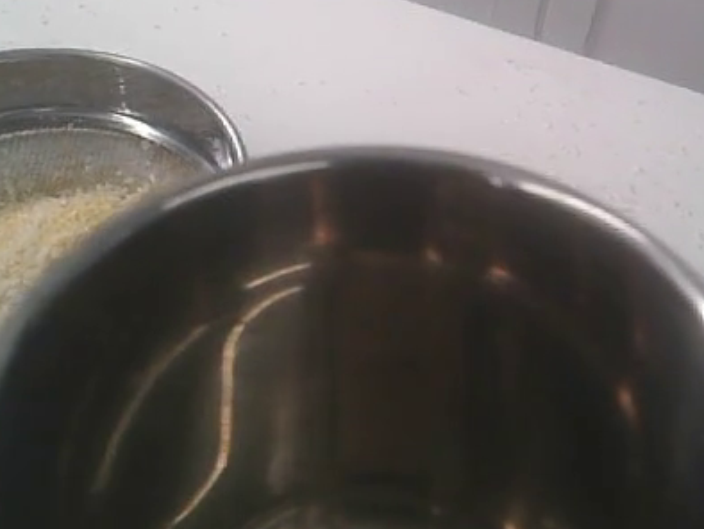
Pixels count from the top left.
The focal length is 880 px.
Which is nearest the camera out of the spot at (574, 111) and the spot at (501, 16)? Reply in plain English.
Of the spot at (574, 111) and the spot at (501, 16), the one in front from the camera's view is the spot at (574, 111).
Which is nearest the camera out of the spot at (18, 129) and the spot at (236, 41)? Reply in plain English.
Of the spot at (18, 129) and the spot at (236, 41), the one in front from the camera's view is the spot at (18, 129).
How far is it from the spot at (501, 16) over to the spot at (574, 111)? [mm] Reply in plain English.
A straight line from the spot at (501, 16) to the spot at (574, 111) would be 689 mm long.
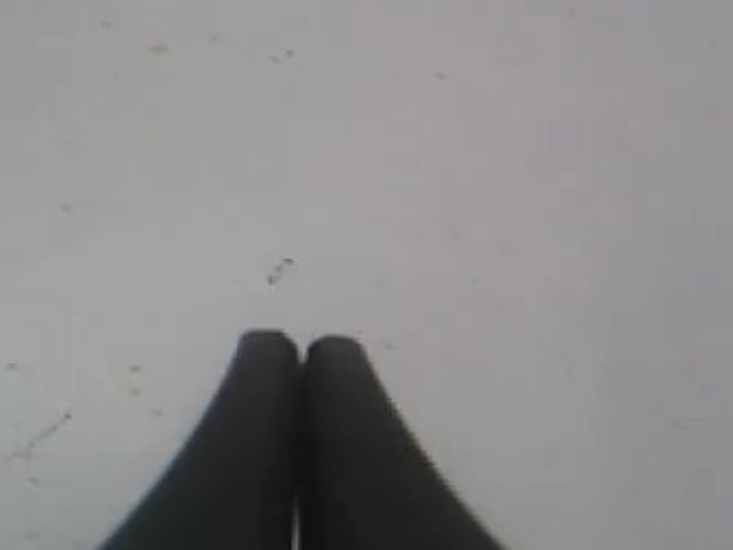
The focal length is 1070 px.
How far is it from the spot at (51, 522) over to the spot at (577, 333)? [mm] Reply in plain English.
A straight line from the spot at (51, 522) to the spot at (577, 333) would be 129 mm long.
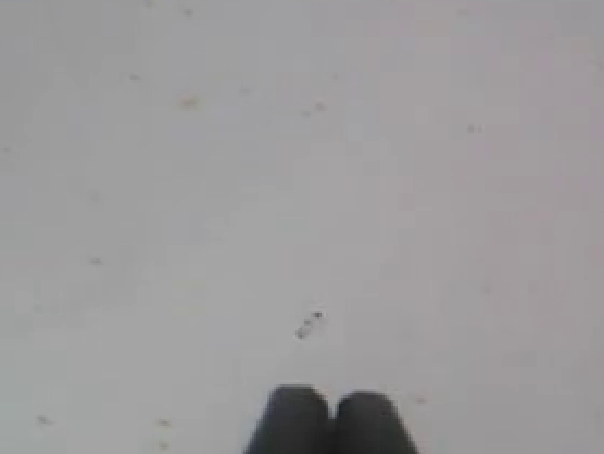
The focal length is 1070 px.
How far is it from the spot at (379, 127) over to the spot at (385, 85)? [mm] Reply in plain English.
A straight line from the spot at (379, 127) to the spot at (385, 85) would be 11 mm long.
